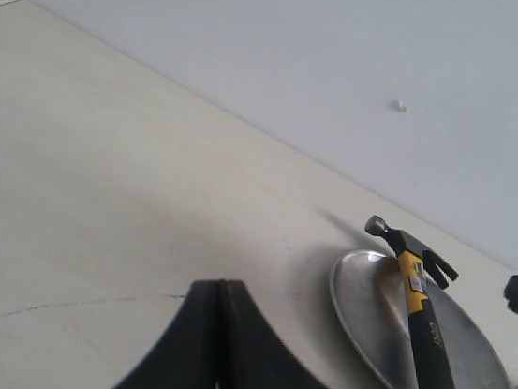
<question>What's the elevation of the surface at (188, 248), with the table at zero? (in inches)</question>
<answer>Its height is 0.0 in.</answer>
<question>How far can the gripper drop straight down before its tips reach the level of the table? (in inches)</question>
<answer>The drop is 6.9 in.</answer>
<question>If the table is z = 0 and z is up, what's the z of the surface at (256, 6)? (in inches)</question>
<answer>It's 5.6 in up.</answer>
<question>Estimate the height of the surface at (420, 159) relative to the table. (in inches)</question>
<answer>It's 3.0 in up.</answer>
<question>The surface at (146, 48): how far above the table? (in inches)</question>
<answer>Its height is 0.9 in.</answer>
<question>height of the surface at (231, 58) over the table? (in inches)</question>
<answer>It's 2.8 in up.</answer>
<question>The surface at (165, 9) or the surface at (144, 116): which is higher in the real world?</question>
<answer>The surface at (165, 9) is higher.</answer>
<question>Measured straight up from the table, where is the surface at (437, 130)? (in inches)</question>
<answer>Its height is 4.7 in.</answer>
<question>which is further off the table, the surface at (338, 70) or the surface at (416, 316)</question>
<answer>It's the surface at (338, 70).</answer>
